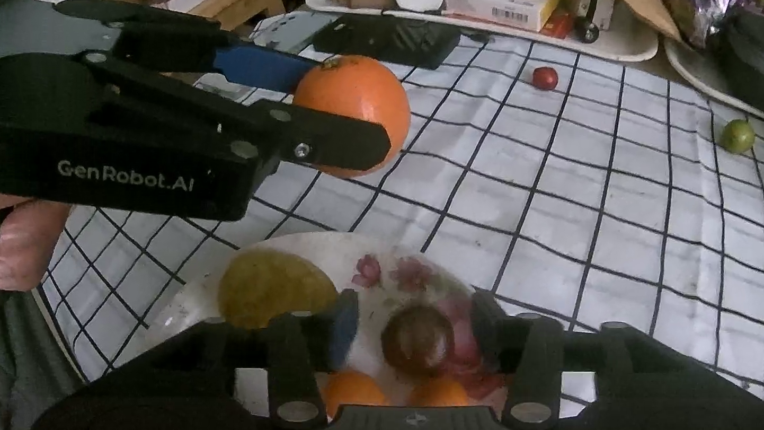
**Question:** How far should the jaws open to grab the dark brown fruit at pixel (417,341)? Answer in cm.
**Answer:** Just about 3.0 centimetres.

**Question:** Find the distance between the dark brown fruit at pixel (417,341) and the camera. Answer in cm.
**Answer:** Roughly 16.5 centimetres from the viewpoint.

**Question:** How far are the yellow-green fruit at pixel (275,289) and the small green fruit at pixel (737,135) from each other? Answer in cm.
**Answer:** I get 34.1 centimetres.

**Question:** The dark brown fruit at pixel (417,341) is how far from the small red fruit at pixel (545,77)? Answer in cm.
**Answer:** Somewhere around 24.1 centimetres.

